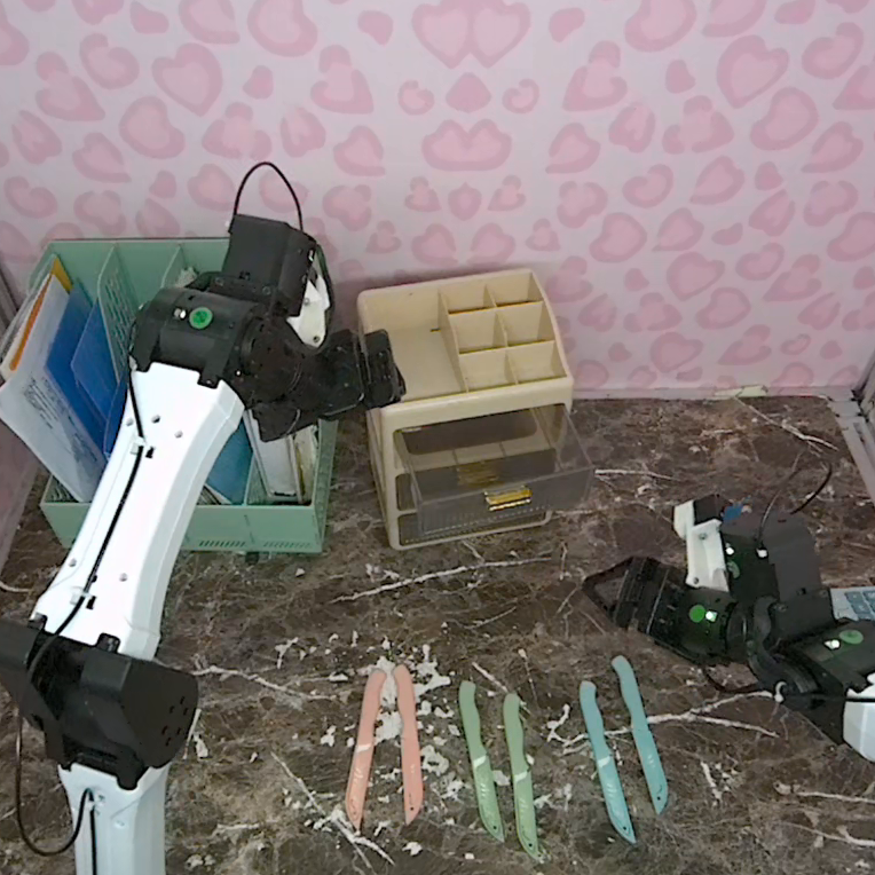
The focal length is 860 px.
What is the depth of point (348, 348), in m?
0.72
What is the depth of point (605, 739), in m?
0.91
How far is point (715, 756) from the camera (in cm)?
90.1
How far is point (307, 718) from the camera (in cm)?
93.4
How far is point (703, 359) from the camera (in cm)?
123.2
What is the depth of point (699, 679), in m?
0.95
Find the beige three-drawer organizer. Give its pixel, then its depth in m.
(477, 439), 0.973 m
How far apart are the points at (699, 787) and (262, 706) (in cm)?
46.7
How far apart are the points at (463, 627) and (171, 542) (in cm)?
52.5
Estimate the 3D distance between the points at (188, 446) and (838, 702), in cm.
46.4
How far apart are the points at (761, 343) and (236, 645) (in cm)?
82.4
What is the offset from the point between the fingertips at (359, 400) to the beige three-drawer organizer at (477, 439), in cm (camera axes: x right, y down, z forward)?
12.3, 3.2, 15.3
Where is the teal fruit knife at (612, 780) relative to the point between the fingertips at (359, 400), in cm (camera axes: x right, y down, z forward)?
25.6, 38.6, 6.1
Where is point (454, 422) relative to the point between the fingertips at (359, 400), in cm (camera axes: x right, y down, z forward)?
9.4, 1.7, 7.2
